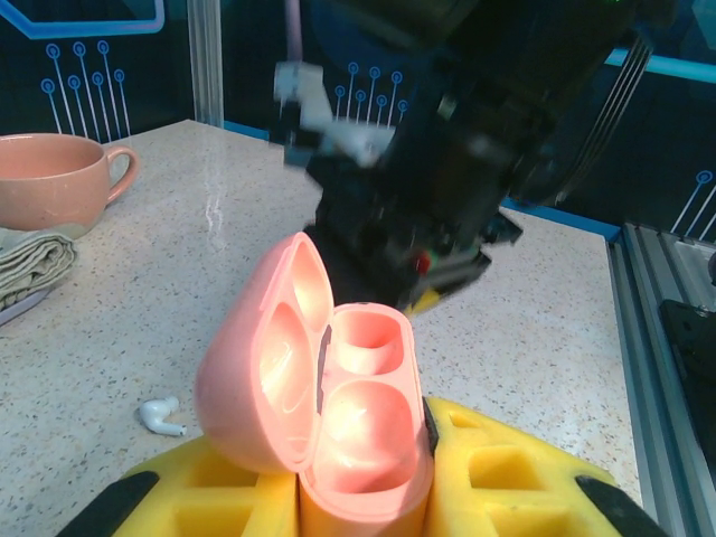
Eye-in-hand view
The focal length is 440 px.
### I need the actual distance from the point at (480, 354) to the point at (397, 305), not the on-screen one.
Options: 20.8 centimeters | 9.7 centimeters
20.8 centimeters

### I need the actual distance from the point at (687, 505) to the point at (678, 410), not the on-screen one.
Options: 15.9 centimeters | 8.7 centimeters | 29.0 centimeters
8.7 centimeters

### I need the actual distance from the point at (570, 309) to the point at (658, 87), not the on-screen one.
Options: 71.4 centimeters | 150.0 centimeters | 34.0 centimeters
34.0 centimeters

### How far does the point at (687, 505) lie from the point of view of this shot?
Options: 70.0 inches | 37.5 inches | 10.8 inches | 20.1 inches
10.8 inches

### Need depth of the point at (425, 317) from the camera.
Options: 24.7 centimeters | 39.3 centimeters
39.3 centimeters

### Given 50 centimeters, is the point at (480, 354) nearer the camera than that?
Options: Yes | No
Yes

